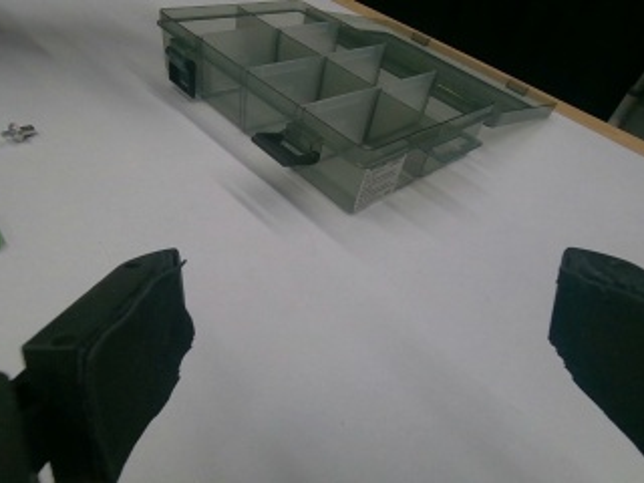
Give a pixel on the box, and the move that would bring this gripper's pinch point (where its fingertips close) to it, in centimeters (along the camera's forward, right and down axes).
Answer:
(375, 186), offset (12.1, 1.8, -3.6)

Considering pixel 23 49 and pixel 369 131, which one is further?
pixel 23 49

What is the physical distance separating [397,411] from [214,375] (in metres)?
0.068

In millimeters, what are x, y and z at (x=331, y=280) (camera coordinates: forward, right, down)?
(202, 4, 18)

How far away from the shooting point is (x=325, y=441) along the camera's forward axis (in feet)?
0.485

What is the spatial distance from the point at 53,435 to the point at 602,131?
51.7 centimetres

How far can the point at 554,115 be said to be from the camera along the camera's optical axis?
1.297 feet

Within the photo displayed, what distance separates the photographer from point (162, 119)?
0.902ft

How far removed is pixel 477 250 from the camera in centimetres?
23.6

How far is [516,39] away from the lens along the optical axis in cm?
167.5

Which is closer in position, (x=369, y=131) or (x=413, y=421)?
(x=413, y=421)

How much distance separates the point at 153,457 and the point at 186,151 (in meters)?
0.171

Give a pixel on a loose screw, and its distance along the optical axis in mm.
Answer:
(19, 131), 236 mm

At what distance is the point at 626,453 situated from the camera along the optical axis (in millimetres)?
164

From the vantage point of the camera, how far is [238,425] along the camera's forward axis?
0.482ft

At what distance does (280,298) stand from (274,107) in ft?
0.362

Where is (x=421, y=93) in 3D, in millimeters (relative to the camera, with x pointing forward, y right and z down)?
(304, 70, -103)

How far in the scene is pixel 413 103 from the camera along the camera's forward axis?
304mm

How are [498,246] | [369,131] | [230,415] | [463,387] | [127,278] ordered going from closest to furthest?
[127,278] → [230,415] → [463,387] → [498,246] → [369,131]
